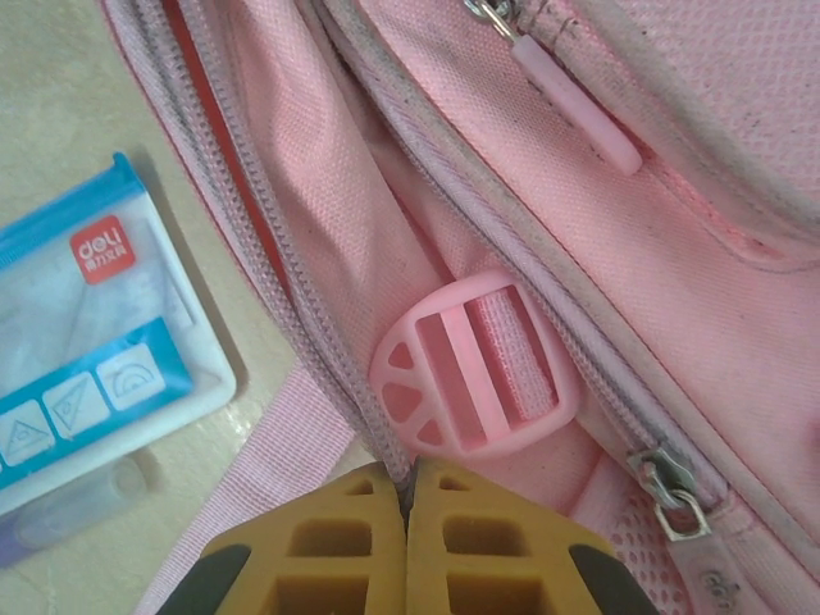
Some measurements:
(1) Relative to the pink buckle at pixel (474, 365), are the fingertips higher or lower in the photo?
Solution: The fingertips are lower in the photo.
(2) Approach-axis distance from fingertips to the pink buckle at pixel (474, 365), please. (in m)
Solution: About 0.009 meters.
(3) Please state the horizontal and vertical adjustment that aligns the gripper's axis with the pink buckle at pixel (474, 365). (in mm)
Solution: It's 12 millimeters to the right and 21 millimeters up in the gripper's frame.
